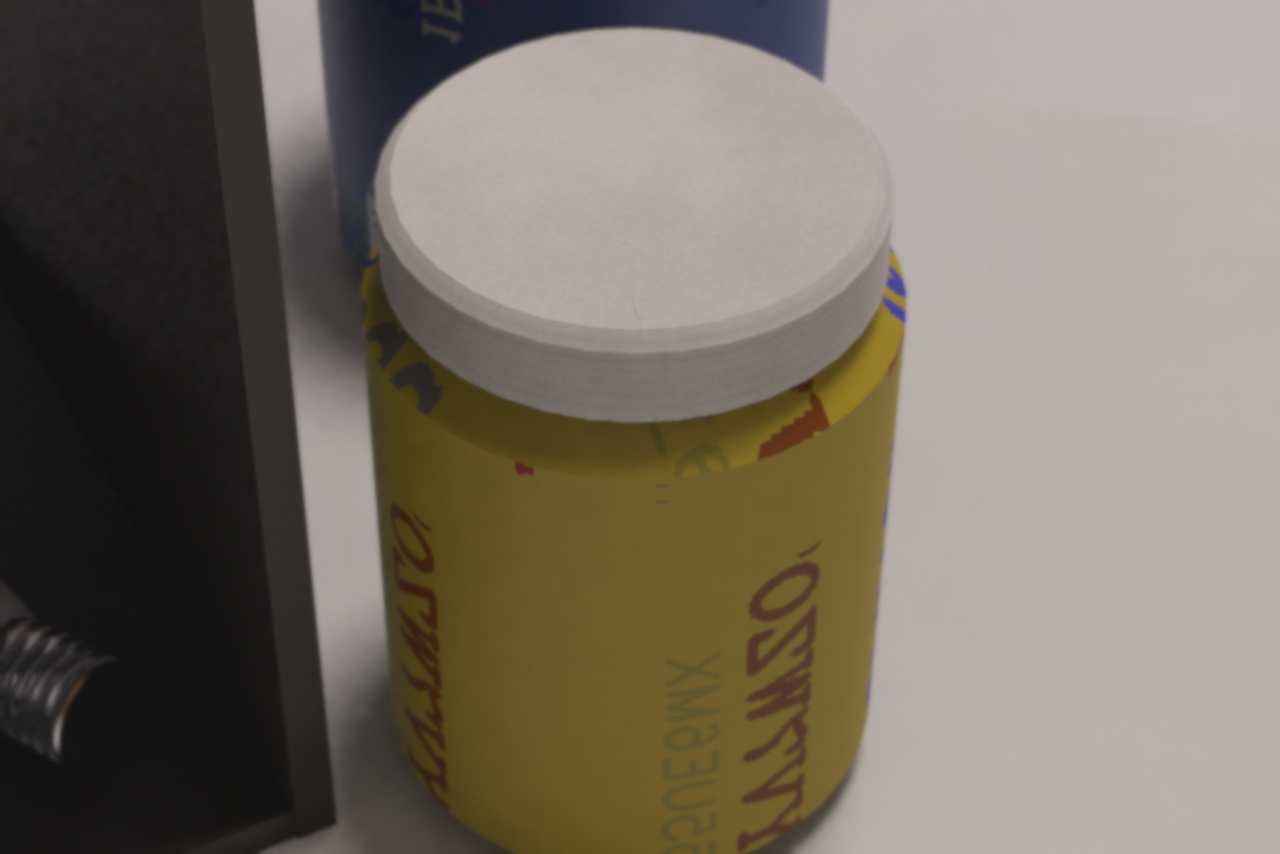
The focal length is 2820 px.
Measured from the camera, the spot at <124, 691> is 0.403 metres away.
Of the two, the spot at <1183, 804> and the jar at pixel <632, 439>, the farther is the spot at <1183, 804>.
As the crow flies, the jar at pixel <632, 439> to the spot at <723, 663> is 0.041 metres.
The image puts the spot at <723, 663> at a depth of 0.370 metres.
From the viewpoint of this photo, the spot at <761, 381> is 0.342 metres away.
